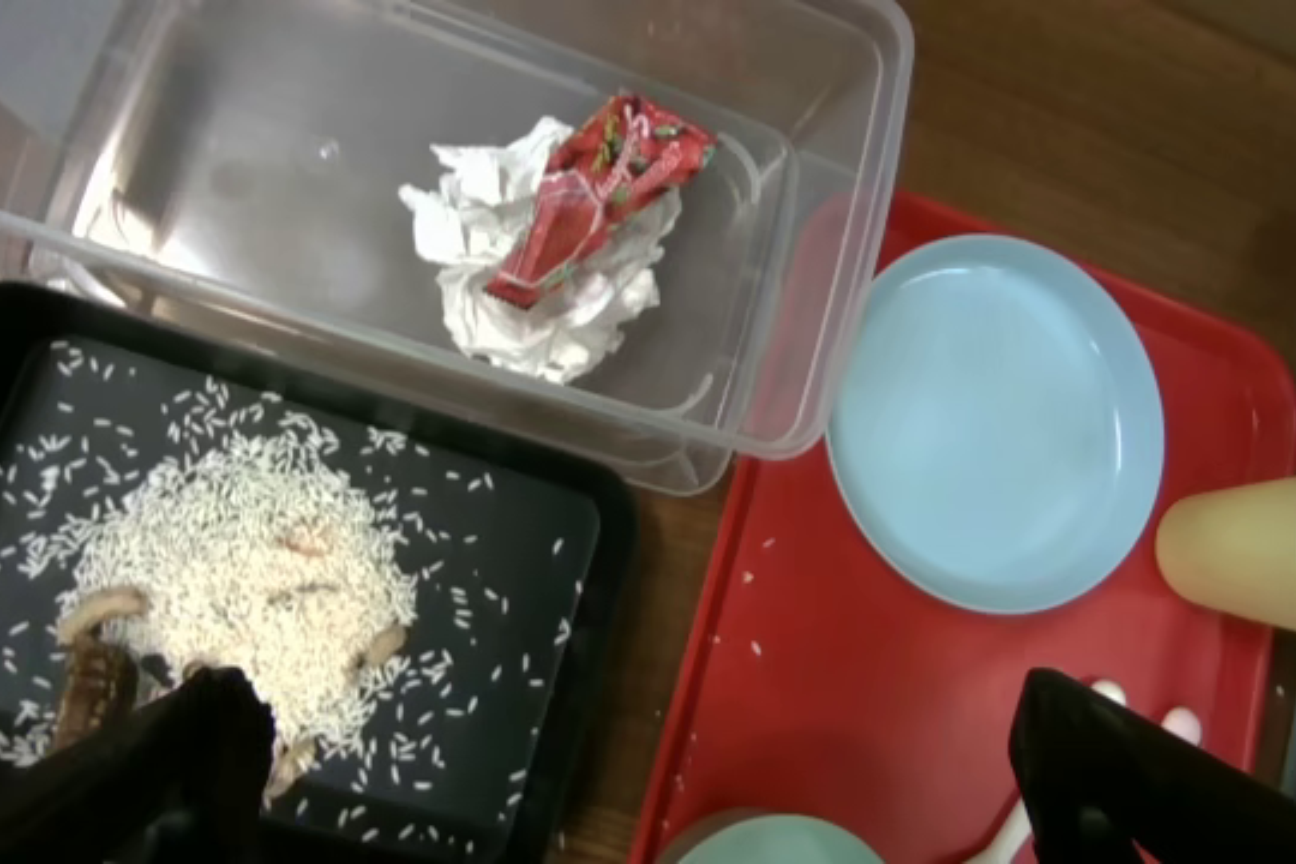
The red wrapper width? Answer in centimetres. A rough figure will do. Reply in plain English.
It's about 4cm across.
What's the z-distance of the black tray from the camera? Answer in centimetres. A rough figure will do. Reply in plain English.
I'd estimate 34cm.
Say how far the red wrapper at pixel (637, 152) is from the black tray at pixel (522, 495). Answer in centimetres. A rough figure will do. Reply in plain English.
Looks like 16cm.
